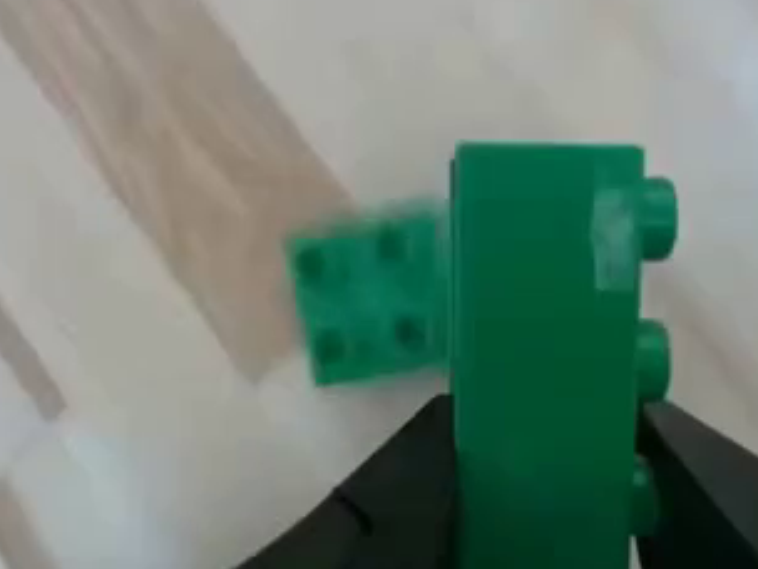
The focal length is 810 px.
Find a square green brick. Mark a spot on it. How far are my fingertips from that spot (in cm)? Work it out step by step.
Where the fingertips would meet: pixel (554, 428), depth ≈ 10.9 cm
Square green brick: pixel (366, 264), depth ≈ 15.8 cm
Ahead = object depth - fingertip depth = 15.8 - 10.9 = 4.9 cm
Right of the fingertips ≈ -3.2 cm
Down from the fingertips ≈ -2.4 cm
Straight-line distance = √(ahead² + right² + down²) = √(4.9² + (-3.2)² + (-2.4)²) = 6.3 cm
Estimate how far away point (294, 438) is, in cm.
17.9
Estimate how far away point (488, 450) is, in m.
0.086
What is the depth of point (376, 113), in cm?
16.8
